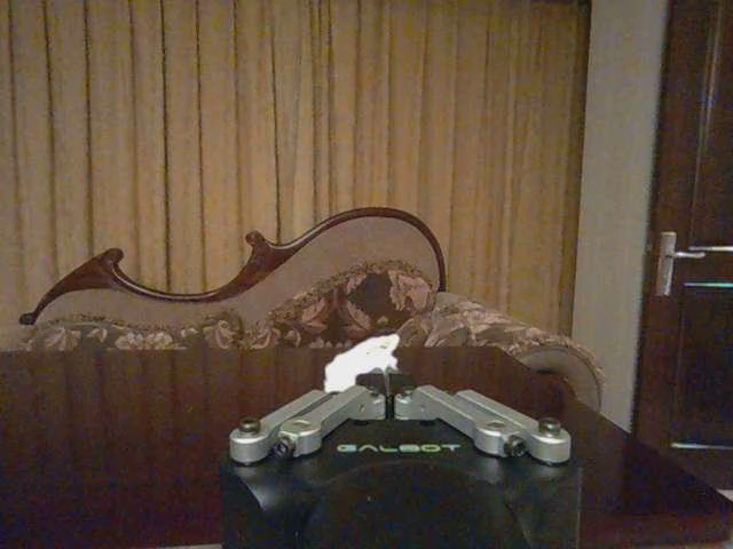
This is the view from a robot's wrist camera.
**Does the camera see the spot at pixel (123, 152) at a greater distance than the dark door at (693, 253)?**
yes

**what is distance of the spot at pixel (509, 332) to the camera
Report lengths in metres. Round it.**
~1.20 m

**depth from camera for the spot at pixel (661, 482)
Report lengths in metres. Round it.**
~0.37 m

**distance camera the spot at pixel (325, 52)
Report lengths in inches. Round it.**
~90 in

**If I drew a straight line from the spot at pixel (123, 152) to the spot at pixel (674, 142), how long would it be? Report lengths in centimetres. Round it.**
~238 cm

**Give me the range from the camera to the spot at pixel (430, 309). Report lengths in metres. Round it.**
~1.65 m

